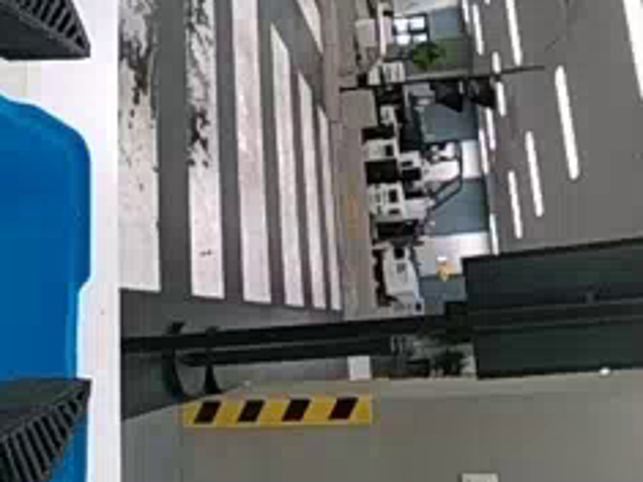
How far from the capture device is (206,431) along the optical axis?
245.0 cm

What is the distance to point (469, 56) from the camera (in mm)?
7090

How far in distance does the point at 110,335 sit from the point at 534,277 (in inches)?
51.43

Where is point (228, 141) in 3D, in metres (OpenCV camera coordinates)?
(-0.542, -0.580, 3.402)

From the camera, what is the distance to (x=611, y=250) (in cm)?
163.5

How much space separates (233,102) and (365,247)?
4117mm

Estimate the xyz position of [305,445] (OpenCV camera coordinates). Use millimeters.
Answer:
(-68, 798, 2364)

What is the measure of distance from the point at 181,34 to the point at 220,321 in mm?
1446

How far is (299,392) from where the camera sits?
2.574 m

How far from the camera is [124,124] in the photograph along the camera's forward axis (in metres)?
2.220

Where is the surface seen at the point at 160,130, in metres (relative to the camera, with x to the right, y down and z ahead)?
(-0.701, -0.481, 2.527)

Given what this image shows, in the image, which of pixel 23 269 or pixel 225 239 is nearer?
pixel 23 269

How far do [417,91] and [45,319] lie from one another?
7415 mm

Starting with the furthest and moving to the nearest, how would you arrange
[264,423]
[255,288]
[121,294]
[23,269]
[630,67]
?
1. [630,67]
2. [255,288]
3. [264,423]
4. [121,294]
5. [23,269]

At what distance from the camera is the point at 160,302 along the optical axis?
2.390 meters

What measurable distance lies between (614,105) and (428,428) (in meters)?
3.447

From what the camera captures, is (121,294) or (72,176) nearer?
(72,176)

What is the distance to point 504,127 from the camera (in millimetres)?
7124

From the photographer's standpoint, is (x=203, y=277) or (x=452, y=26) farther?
(x=452, y=26)

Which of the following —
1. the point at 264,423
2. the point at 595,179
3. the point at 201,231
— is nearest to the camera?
the point at 264,423

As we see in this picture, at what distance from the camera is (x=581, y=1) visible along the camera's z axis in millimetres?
4964

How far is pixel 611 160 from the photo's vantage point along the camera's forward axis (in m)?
4.727

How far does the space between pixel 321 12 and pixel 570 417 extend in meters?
5.746
